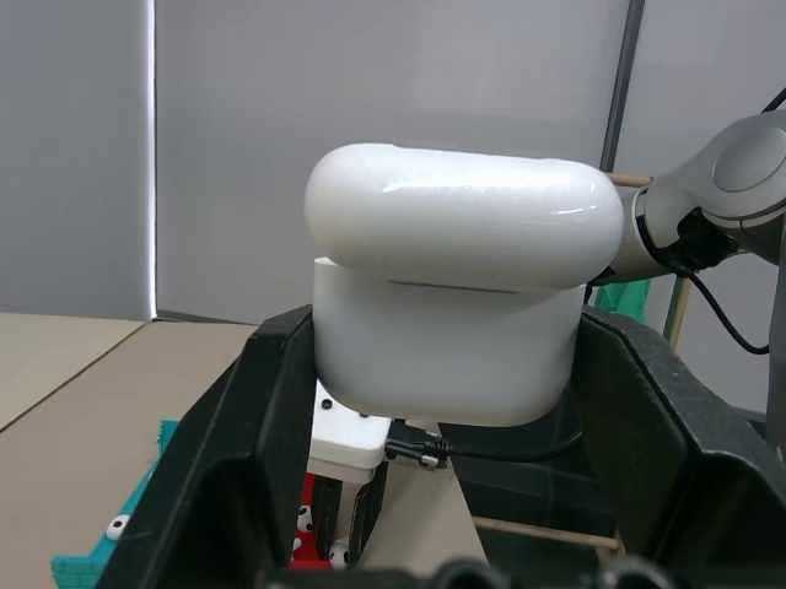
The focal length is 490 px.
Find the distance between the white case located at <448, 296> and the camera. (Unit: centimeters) Seen from the camera, the white case located at <448, 296> lies at a depth of 8.6 cm.
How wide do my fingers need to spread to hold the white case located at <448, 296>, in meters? The physical width of the white case located at <448, 296> comes out to 0.048 m.
